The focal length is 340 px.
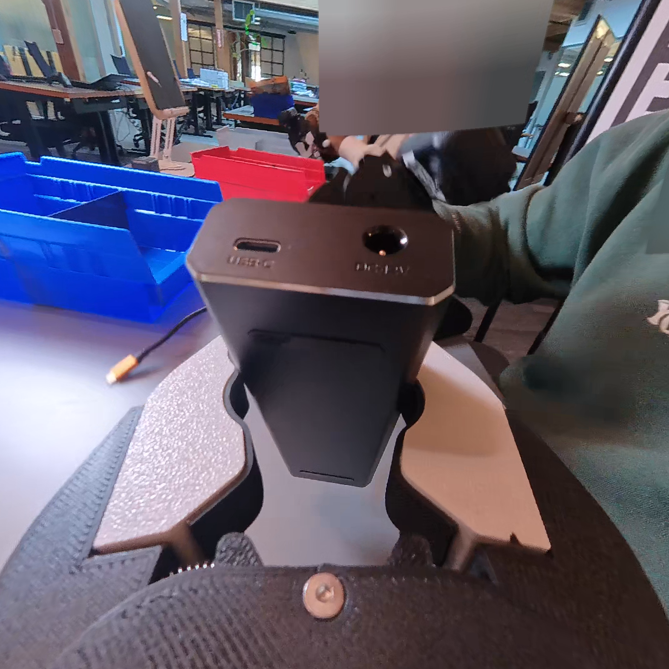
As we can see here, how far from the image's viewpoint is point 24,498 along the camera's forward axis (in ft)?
0.65

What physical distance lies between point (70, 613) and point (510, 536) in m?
0.07

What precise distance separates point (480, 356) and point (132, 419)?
0.53m

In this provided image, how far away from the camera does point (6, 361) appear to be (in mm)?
289

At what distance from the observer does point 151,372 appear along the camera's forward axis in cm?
30.3

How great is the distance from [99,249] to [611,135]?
1.552 feet

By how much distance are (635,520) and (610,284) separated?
17.8 cm

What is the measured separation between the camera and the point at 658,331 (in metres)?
0.23

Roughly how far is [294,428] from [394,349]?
59mm

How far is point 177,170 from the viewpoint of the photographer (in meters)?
1.12

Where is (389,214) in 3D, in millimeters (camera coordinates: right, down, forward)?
(11, -23, 71)

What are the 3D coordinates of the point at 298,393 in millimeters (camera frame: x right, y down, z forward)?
(-11, 17, 98)

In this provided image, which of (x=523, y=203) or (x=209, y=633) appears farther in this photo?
(x=523, y=203)

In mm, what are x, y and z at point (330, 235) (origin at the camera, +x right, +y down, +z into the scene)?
(-1, -19, 68)

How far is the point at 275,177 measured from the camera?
0.82 metres

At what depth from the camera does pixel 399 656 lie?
0.04 m

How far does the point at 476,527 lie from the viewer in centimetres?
6.1

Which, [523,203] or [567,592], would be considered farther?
[523,203]

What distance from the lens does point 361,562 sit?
0.630 ft

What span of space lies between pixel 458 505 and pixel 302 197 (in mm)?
850
